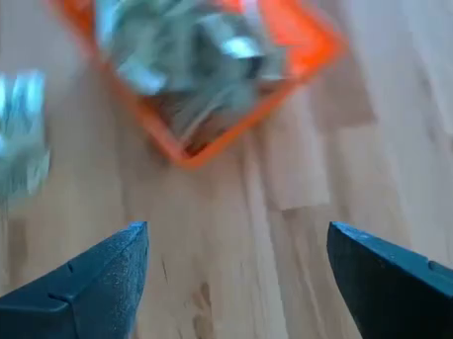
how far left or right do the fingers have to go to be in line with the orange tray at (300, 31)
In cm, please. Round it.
Something like 4 centimeters right.
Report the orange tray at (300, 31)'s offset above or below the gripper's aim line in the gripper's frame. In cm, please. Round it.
The gripper should go 7 centimeters up.
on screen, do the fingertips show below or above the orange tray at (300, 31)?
In the image, the fingertips are below the orange tray at (300, 31).
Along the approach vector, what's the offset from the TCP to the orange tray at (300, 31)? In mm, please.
Around 102 millimeters to go.
